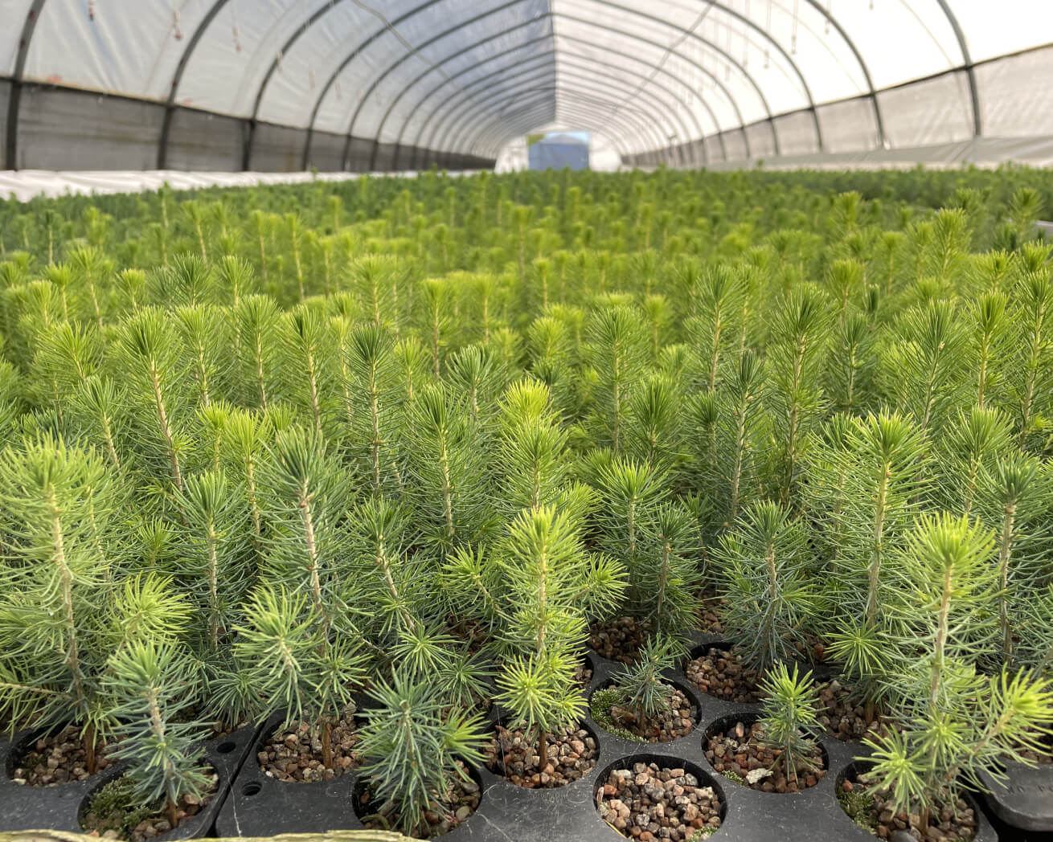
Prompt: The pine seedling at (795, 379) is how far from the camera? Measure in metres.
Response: 0.391 metres

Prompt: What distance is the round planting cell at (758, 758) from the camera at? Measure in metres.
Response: 0.371 metres

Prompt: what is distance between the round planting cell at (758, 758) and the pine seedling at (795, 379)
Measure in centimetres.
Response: 14.1 centimetres

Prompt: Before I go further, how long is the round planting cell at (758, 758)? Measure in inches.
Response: 1.8 inches

